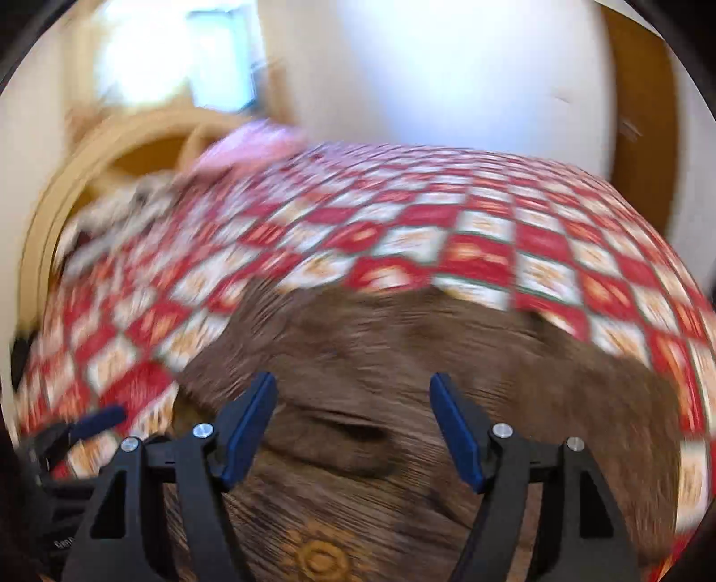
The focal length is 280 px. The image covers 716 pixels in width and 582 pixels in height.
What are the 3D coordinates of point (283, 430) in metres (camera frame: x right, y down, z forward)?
(-0.043, 0.078, 0.158)

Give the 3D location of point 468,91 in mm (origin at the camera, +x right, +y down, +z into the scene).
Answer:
(746, -1364, 1231)

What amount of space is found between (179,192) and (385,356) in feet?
3.388

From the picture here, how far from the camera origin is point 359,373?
0.194 meters

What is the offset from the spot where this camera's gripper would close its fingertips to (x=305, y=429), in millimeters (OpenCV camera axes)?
(-30, 40, 28)

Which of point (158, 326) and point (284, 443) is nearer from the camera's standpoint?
point (284, 443)

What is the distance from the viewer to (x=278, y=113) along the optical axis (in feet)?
4.331

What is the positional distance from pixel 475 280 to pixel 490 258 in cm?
5.8

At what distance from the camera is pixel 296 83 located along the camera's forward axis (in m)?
1.376

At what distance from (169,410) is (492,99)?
79.85 inches

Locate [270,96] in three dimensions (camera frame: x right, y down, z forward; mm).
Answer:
(-480, -1236, 1226)

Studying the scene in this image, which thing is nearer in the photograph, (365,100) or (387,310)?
(387,310)

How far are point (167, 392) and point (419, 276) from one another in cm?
28.1

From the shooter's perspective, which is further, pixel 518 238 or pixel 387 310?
pixel 518 238

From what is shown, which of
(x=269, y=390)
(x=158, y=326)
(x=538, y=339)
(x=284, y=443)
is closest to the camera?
(x=269, y=390)

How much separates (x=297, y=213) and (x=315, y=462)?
0.452 m

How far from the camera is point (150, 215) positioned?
0.668m

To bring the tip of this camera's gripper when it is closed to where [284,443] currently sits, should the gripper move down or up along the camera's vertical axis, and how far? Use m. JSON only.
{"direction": "down", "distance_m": 0.048}

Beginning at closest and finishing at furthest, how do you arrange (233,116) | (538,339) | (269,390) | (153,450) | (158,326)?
(153,450)
(269,390)
(538,339)
(158,326)
(233,116)

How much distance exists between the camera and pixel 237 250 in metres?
0.399

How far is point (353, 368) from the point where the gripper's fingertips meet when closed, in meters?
0.070

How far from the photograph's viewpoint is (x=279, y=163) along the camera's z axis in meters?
0.980

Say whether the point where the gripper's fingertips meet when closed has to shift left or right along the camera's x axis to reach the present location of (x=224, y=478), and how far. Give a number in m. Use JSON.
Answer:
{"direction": "left", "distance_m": 0.034}

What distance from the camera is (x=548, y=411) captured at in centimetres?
14.0

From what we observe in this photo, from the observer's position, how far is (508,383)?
0.538 feet

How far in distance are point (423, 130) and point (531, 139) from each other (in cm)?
74.6

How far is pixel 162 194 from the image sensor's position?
74.7 cm
